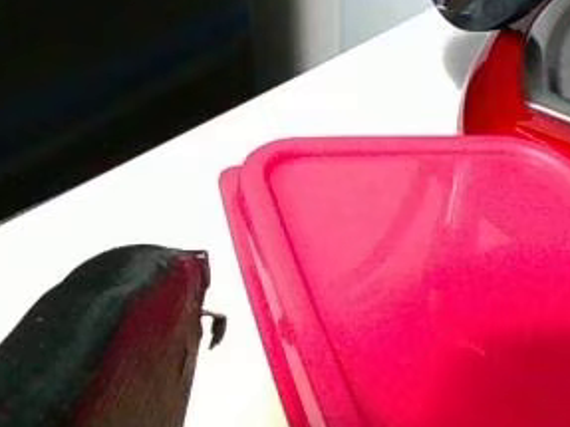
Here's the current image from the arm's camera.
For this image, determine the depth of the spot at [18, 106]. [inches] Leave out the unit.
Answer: 15.2
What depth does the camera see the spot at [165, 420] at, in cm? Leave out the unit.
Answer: 9.2
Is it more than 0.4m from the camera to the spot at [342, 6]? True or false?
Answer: True.
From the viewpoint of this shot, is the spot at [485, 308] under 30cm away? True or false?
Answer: True.
